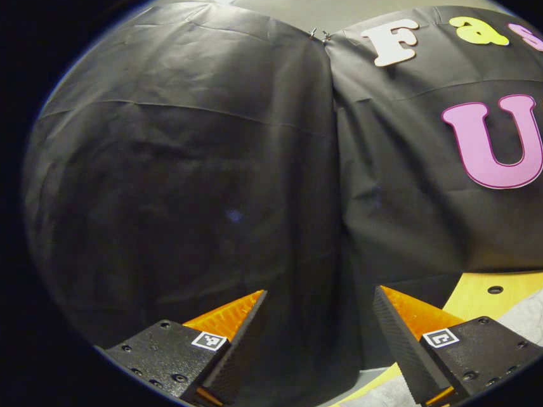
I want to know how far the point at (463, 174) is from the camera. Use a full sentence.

The estimated depth of the point at (463, 174) from the camera is 377 mm.

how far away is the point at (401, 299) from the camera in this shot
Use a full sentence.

The estimated depth of the point at (401, 299) from the camera is 100 mm.

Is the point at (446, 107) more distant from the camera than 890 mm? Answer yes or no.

no

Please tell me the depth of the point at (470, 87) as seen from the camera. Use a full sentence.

From the viewpoint of this photo, the point at (470, 87) is 273 mm away.

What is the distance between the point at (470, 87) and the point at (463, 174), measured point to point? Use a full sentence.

A straight line from the point at (470, 87) to the point at (463, 174) would be 324 mm long.

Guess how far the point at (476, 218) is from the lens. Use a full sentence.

The distance from the camera to the point at (476, 218) is 362 mm.

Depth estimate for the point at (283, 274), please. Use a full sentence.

The camera sees the point at (283, 274) at a depth of 413 mm.

